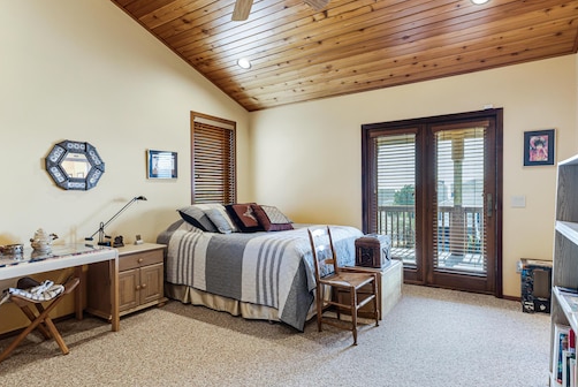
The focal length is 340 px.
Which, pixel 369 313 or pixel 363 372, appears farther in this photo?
pixel 369 313

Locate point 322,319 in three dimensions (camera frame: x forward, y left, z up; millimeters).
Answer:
(3168, -325, -1187)

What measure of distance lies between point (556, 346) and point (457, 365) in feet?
2.16

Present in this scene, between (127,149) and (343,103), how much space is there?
9.20ft

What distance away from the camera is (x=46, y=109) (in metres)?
3.32

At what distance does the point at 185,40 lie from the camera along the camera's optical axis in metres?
4.27

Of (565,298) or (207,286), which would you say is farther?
(207,286)

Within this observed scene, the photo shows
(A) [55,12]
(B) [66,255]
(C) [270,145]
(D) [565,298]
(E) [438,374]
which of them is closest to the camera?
(D) [565,298]

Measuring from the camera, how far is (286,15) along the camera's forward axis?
3534 millimetres

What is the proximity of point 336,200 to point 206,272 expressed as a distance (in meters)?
2.10

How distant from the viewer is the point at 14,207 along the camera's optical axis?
3.11m

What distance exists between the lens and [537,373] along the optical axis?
7.05ft

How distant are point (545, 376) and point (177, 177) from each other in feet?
13.6

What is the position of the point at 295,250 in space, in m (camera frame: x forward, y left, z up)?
(2.98, -0.06, -0.50)

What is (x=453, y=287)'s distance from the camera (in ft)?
13.0

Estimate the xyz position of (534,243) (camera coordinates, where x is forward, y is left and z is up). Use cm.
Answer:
(349, -261, -53)

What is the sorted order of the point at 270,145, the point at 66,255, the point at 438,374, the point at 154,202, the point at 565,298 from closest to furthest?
the point at 565,298
the point at 438,374
the point at 66,255
the point at 154,202
the point at 270,145

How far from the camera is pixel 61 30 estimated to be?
3.44 meters

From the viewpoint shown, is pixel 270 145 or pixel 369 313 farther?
pixel 270 145

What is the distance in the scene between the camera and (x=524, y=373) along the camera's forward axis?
7.08 ft

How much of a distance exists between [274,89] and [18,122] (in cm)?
293

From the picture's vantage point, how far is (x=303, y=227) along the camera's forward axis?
4.35 metres

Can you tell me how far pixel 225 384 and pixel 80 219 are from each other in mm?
2401
